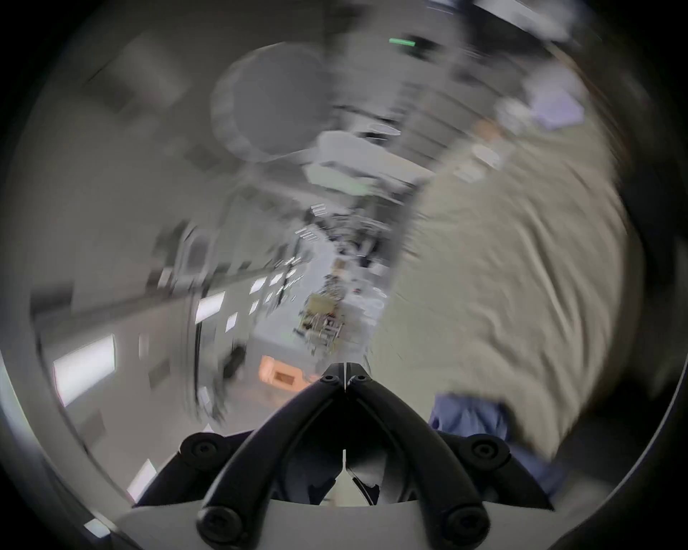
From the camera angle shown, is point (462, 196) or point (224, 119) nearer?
point (462, 196)

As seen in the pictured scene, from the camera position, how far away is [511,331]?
279 millimetres

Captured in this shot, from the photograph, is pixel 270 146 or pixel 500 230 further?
pixel 270 146

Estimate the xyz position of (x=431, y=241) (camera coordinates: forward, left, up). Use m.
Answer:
(0.661, -0.301, 0.118)

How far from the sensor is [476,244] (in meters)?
0.423

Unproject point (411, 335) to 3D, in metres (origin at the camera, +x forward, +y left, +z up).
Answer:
(0.675, -0.237, -0.210)

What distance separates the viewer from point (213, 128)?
0.856m

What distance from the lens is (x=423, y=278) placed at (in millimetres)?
671

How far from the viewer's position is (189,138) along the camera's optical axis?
797 mm

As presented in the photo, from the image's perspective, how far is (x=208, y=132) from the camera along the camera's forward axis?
0.854 m

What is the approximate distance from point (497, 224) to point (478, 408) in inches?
15.39

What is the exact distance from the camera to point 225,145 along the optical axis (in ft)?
3.264

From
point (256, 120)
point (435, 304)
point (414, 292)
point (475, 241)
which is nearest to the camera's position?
point (475, 241)

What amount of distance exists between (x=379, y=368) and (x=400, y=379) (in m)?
0.243

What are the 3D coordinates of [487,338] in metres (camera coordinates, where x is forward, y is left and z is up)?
(0.337, -0.291, -0.128)

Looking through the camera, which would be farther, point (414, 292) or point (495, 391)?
point (414, 292)

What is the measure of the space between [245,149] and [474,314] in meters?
1.526

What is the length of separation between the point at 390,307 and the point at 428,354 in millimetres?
407

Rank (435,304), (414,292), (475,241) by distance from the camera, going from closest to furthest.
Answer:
(475,241) → (435,304) → (414,292)

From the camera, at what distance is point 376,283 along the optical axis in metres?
3.043

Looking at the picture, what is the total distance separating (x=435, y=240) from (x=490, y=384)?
48.0 cm

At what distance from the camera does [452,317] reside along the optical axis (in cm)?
47.2

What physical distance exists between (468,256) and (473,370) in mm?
271
